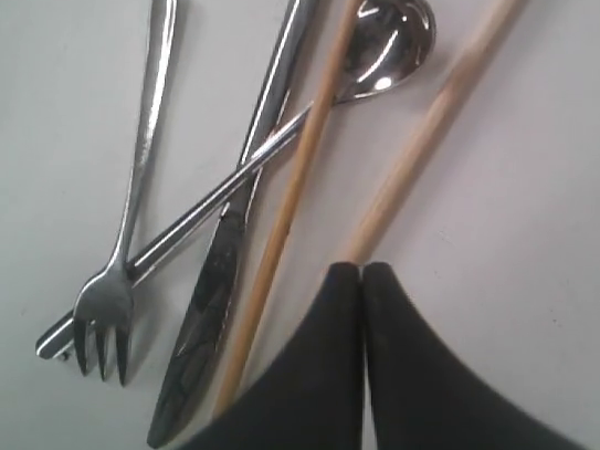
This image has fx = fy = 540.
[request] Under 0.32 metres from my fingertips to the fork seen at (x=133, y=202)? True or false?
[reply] true
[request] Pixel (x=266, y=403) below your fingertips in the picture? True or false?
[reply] true
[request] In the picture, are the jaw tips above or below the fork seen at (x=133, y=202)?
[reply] below
